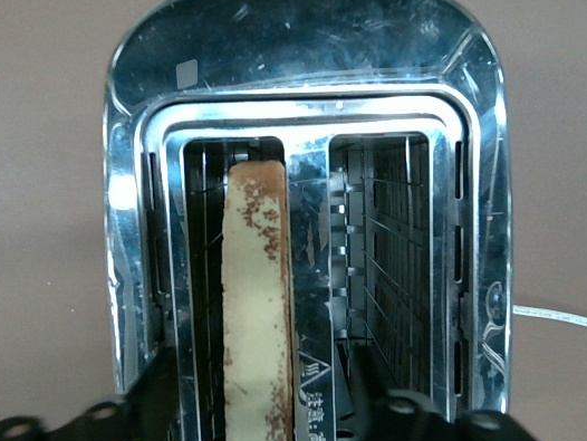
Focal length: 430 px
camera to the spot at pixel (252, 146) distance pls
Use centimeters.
16.8 cm.
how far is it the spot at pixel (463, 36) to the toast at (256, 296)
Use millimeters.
Around 114 mm.
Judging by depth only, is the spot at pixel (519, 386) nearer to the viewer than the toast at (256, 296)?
No
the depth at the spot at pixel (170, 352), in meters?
Maybe 0.155 m.
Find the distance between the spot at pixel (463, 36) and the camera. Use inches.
Roughly 5.9 in.
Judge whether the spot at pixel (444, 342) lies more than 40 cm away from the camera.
No
